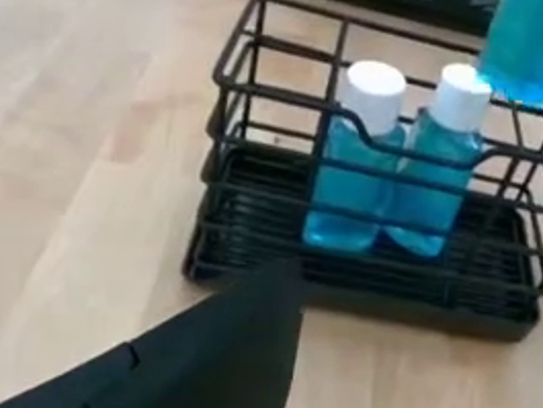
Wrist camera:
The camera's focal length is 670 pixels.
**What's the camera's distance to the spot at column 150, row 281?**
About 29.5 cm.

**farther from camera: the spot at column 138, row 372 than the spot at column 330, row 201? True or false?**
False

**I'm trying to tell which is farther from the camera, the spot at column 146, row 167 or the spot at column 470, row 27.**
The spot at column 470, row 27.

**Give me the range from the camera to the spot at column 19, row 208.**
31.7 cm, roughly.

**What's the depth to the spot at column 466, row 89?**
Close to 25.1 cm.

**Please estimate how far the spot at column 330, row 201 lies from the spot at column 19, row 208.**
They're about 13.8 cm apart.

